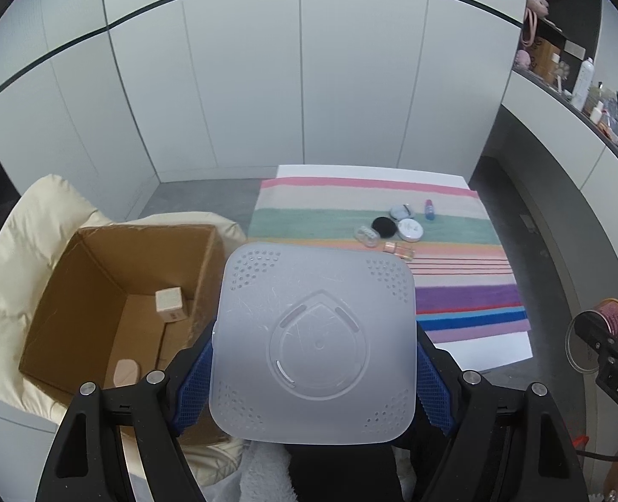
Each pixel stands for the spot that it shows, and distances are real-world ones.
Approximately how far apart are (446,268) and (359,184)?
29.3cm

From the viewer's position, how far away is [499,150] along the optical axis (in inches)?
60.43

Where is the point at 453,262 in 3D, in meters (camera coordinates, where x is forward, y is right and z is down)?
(0.487, 0.300, 0.023)

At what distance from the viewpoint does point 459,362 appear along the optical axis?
367 mm

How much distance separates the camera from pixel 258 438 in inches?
3.15

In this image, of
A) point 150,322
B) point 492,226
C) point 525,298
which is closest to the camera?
point 150,322

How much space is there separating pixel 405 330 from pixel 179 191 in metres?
1.494

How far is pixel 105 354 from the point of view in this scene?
38.3 cm

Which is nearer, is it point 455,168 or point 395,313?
point 395,313

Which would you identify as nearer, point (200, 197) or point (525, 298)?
point (525, 298)

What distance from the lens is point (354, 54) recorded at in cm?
79.3

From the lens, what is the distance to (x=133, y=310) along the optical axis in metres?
0.460

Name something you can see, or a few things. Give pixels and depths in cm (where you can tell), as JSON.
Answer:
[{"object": "cream cushion", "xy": [29, 232]}, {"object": "pale cube", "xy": [170, 304], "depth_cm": 41.8}]

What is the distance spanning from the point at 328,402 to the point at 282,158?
1.274 m

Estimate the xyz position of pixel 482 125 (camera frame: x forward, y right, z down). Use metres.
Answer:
(0.931, 0.813, -0.599)

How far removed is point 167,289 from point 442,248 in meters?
0.558

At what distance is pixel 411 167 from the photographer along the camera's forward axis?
1207 mm

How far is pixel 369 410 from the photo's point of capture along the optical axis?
8.2 centimetres
